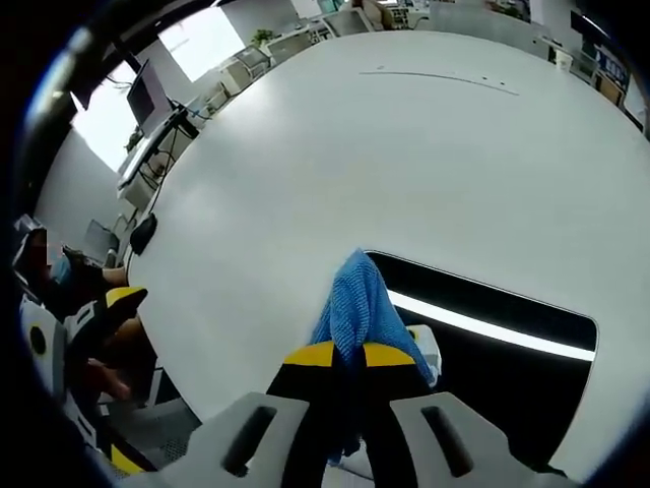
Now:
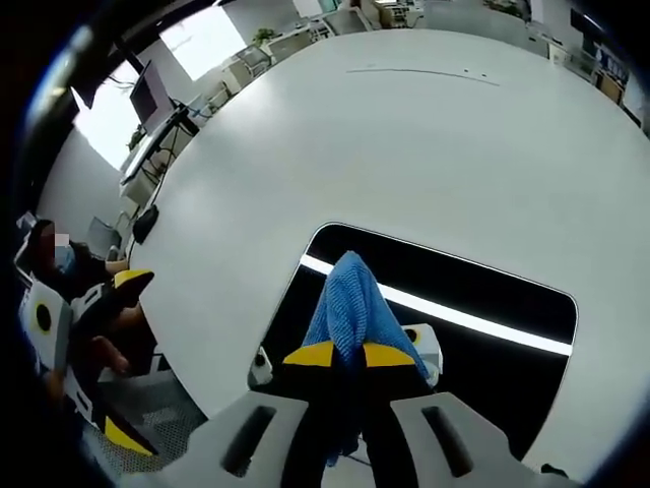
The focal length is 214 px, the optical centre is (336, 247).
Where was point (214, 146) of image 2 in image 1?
[214, 150]
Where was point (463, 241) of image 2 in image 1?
[480, 263]
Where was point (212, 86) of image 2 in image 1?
[211, 87]
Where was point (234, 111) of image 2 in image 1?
[234, 113]
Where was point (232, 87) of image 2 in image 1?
[230, 89]
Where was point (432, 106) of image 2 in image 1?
[443, 115]
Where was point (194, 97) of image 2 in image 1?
[193, 98]
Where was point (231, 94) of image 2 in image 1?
[229, 95]
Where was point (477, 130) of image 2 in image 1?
[490, 143]
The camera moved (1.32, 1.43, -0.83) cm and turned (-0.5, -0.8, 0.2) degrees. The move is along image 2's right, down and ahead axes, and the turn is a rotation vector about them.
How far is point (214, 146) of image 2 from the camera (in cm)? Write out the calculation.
Same point in image 1: (214, 150)
Lens distortion: too large to triangulate
Estimated depth ≈ 36.0 cm
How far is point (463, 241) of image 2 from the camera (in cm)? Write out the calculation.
Same point in image 1: (480, 263)
Lens distortion: too large to triangulate
Estimated depth ≈ 13.6 cm
